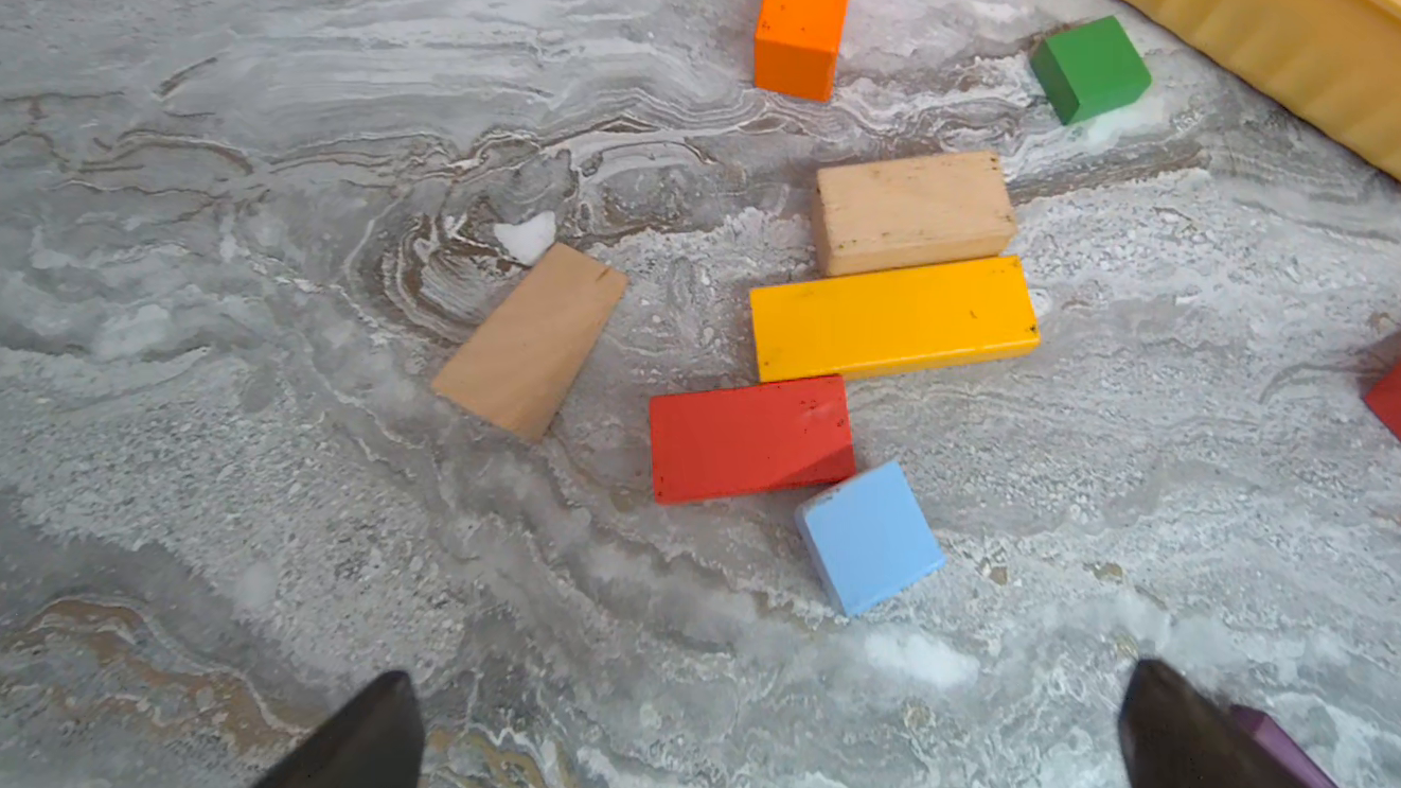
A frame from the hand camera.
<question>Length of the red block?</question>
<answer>roughly 5.9 cm</answer>
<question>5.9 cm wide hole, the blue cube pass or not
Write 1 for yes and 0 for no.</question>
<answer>1</answer>
